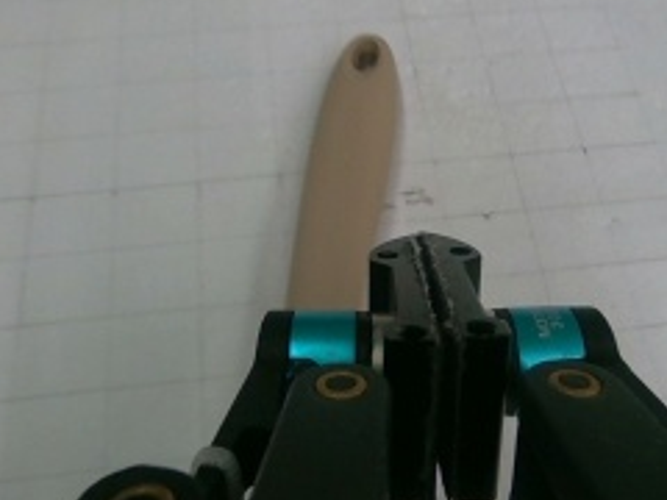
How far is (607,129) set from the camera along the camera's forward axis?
0.625 feet

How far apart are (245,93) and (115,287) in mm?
75

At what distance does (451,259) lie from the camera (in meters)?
0.096

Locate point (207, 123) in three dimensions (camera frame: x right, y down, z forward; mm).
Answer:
(-39, -40, 192)

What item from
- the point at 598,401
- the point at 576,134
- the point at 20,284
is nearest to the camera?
the point at 598,401

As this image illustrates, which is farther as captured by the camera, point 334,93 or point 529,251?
point 334,93

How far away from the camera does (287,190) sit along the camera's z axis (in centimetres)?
18.1

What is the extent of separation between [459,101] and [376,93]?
0.090 feet

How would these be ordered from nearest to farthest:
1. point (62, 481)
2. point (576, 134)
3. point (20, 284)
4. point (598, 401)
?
1. point (598, 401)
2. point (62, 481)
3. point (20, 284)
4. point (576, 134)

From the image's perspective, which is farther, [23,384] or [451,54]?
[451,54]

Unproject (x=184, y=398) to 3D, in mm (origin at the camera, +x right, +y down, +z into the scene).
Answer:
(-38, 38, 154)

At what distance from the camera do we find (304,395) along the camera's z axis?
6.9 cm

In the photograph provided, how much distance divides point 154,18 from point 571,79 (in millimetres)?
143

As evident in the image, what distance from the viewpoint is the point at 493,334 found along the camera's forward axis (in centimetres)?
7.5

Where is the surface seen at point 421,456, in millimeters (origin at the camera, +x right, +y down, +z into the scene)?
(11, 27, 77)

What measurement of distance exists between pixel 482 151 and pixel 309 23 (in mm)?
76

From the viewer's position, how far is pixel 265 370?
0.082 metres

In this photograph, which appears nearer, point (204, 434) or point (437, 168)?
point (204, 434)

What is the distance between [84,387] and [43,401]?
0.42 inches

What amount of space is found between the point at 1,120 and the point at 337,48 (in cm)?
11.0

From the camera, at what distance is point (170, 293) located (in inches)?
6.58

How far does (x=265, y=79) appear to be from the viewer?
7.86 inches

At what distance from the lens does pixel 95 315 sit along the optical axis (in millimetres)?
164
